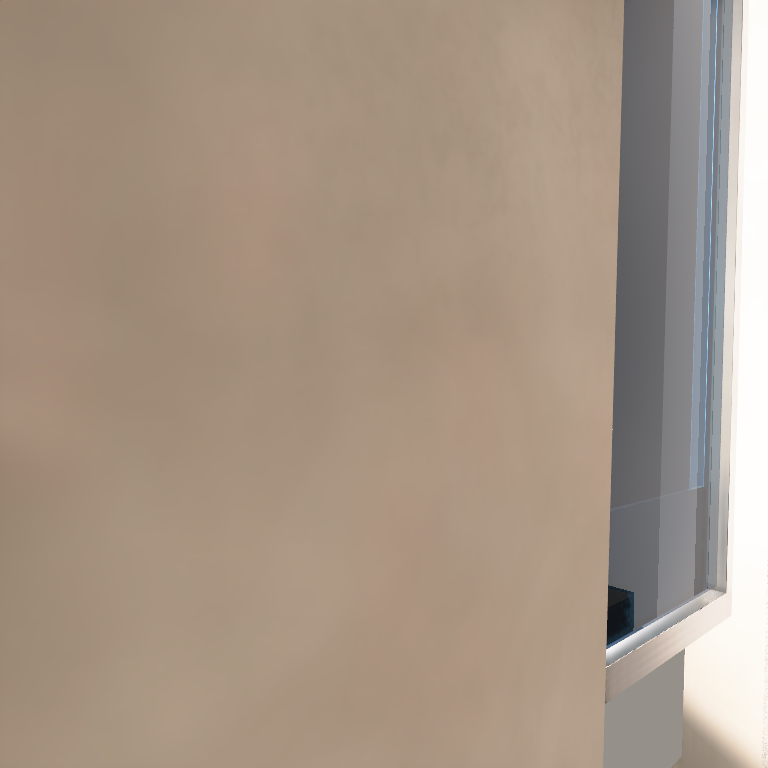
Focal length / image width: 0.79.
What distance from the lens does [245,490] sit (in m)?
0.513

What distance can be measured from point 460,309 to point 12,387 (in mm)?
454

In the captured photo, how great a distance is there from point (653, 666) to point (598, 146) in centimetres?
90.2

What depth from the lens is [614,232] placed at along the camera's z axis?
3.088ft

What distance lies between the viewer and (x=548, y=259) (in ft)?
2.684

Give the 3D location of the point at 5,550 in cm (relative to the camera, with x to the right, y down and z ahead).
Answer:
(-24.5, 10.8, 39.5)

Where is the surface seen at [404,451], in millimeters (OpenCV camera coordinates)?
(21, 71, 641)

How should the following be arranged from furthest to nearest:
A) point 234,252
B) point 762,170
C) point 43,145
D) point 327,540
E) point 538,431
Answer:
1. point 762,170
2. point 538,431
3. point 327,540
4. point 234,252
5. point 43,145

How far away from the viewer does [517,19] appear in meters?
0.759

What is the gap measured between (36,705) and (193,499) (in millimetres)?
166

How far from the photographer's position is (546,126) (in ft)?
2.652

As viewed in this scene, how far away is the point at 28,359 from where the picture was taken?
1.318 ft

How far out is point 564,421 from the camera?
2.803 ft

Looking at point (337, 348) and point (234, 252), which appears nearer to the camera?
point (234, 252)

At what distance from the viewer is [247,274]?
1.674 ft

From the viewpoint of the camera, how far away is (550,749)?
848mm

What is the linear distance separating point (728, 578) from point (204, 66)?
4.734 feet

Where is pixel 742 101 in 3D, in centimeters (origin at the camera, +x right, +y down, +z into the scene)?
(79.9, -62.9, 136.2)

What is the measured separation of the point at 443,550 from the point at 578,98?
64.9cm

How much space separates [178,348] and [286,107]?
0.769ft

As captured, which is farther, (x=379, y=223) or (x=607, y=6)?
(x=607, y=6)

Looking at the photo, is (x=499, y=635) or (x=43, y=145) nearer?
(x=43, y=145)

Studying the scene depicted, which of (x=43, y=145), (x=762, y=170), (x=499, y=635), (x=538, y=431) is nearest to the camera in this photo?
(x=43, y=145)
